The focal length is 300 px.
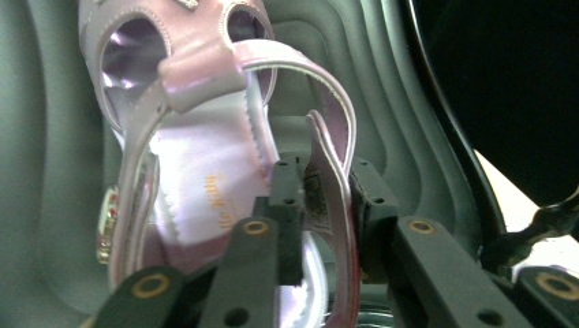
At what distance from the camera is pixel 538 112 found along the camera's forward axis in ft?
2.938

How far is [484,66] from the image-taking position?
1062 mm

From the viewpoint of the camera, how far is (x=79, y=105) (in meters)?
0.124

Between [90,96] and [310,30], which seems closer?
[90,96]

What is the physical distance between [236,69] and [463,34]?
1.345 metres

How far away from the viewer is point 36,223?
0.355ft

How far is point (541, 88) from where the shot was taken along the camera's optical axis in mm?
889

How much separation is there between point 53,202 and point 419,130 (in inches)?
7.64

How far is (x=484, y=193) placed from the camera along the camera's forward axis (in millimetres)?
185

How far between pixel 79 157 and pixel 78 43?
52mm

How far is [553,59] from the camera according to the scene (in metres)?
0.862

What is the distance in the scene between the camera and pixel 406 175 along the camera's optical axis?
177 millimetres

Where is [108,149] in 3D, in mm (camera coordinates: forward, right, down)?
(125, -77, -6)

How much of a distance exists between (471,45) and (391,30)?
1143 millimetres

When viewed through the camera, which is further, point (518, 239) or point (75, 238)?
point (518, 239)

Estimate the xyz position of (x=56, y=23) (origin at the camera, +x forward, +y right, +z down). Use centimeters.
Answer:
(12.6, -10.0, -6.0)

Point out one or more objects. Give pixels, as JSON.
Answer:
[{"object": "lilac sandal", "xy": [206, 156]}]

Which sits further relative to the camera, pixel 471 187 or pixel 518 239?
pixel 471 187
